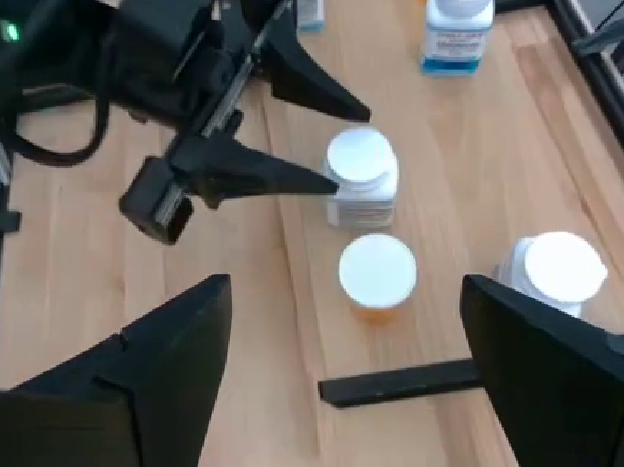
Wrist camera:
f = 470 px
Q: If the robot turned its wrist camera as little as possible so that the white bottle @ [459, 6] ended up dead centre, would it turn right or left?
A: Right.
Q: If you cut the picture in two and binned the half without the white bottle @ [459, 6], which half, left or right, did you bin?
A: Left.
